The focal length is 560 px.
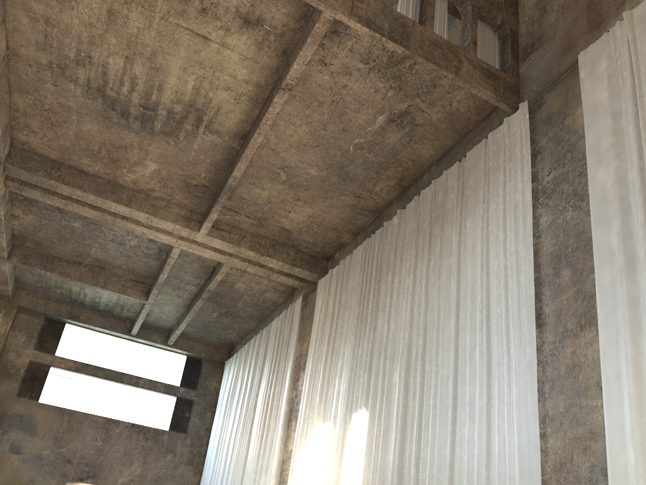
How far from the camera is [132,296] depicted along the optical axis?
18.3 meters

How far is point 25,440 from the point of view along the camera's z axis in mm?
18495

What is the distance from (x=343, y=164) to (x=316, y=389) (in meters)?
5.19

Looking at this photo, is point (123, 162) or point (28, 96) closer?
point (28, 96)

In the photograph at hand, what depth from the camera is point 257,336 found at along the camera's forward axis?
63.0 ft

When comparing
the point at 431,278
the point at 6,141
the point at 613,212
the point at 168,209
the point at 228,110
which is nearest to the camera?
the point at 613,212

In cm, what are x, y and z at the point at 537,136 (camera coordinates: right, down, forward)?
(332, -162, 890)

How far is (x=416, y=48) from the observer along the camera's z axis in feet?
29.6

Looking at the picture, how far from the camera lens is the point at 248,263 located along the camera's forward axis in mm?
15291

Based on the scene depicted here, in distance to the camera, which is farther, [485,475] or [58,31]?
[58,31]

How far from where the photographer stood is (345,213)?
1365cm

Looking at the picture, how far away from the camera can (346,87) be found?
10411 millimetres

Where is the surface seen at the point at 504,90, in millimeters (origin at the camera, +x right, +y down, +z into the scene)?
(3018, -2488, 9660)

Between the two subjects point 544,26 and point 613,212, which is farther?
point 544,26

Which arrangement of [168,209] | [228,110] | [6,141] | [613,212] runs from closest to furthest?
[613,212]
[228,110]
[6,141]
[168,209]

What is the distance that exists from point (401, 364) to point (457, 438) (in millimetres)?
2218

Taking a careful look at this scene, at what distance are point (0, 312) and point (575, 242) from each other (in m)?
19.5

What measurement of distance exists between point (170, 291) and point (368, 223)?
8.24 meters

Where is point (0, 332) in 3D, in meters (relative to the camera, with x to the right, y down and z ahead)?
(-11.40, 3.16, 19.43)

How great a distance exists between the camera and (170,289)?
18606 mm

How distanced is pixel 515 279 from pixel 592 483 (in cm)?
296

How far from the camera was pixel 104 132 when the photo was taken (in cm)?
1233

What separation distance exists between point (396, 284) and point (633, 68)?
534 cm
